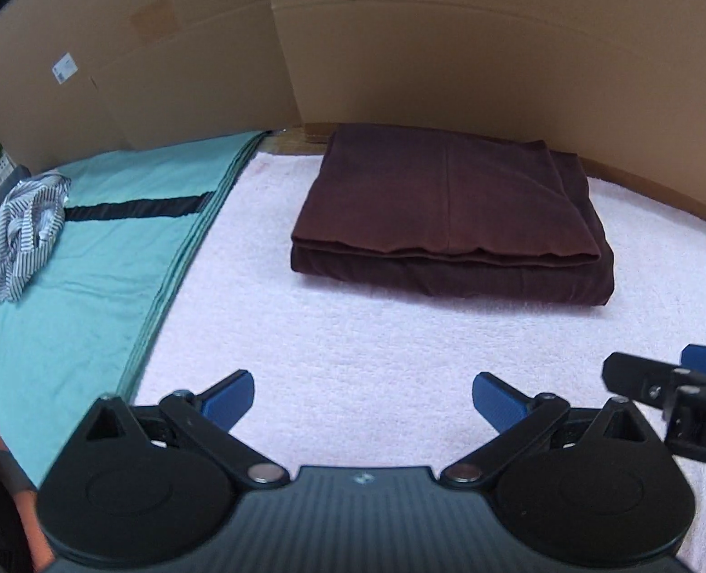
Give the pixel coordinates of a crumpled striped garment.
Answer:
(27,227)

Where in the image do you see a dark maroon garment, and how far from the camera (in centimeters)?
[451,213], 21.3 centimeters

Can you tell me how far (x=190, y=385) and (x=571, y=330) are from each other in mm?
265

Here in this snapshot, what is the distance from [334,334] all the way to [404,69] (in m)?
0.229

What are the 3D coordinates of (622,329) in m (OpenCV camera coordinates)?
(0.197, 0.030, 0.189)

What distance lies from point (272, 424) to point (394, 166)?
204 mm

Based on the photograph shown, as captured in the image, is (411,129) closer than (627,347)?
No

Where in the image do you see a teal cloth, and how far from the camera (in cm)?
(98, 263), 30.6 cm

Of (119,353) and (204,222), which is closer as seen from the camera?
(119,353)

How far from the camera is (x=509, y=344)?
19.8cm

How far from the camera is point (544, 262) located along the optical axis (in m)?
0.185

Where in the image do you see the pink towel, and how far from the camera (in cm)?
[356, 353], 20.8 cm

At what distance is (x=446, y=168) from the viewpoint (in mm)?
242

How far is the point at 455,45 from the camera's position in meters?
0.215

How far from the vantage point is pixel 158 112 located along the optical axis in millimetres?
378

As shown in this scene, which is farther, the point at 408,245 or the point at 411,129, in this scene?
the point at 411,129

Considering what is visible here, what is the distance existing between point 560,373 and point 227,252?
0.268m

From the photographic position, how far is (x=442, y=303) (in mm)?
220

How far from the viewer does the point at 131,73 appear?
0.321 m

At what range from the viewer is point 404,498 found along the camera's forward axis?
0.173 feet

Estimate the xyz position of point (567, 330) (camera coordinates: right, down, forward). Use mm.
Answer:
(146, 29, 196)
